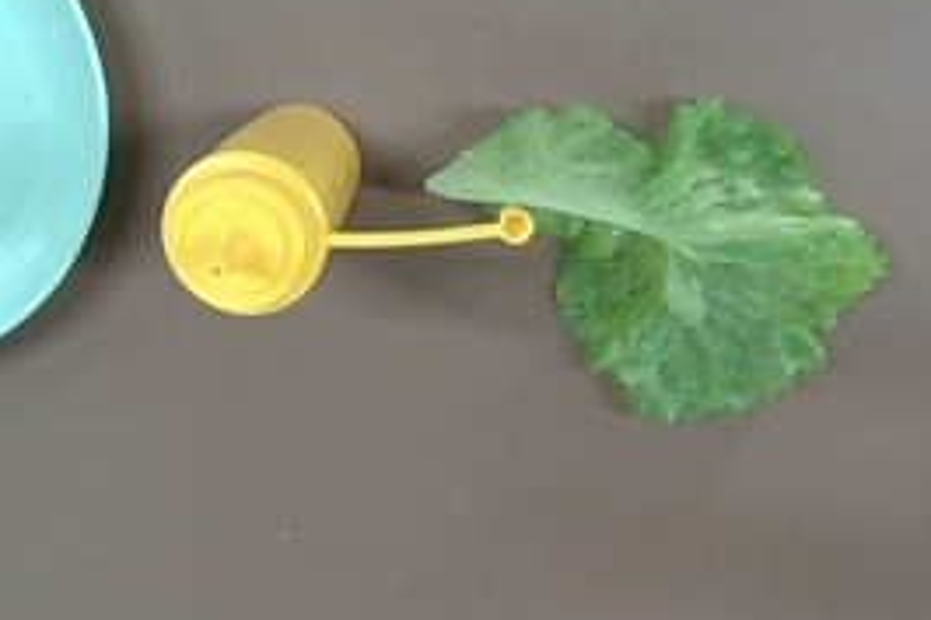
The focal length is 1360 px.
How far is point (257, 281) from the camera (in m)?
0.378
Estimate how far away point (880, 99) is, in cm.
50.8
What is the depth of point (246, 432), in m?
0.552
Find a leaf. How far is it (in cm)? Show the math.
Location: (705, 278)
Endpoints: (562, 111), (802, 376)
Apparent size = √((802 - 562)² + (376 - 111)²) = 358 px
True size ≈ 13.9 cm
Distance from the camera = focal length × true size / apparent size = 1360 × 13.9 / 358 = 52.8 cm
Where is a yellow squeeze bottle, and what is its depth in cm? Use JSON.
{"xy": [253, 215], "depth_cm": 37.5}
